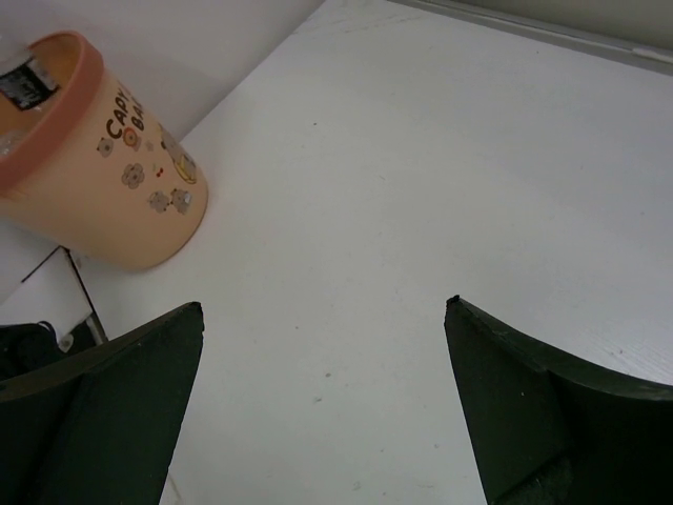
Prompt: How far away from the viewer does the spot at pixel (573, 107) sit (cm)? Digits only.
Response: 46.9

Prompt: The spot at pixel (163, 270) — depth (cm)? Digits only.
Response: 60.9

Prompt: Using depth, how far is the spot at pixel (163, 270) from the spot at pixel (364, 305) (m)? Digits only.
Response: 0.325

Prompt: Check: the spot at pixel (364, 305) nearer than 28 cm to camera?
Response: no

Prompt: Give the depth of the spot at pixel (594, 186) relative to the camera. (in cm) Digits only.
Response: 41.8

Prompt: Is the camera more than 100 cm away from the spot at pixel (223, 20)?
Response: no

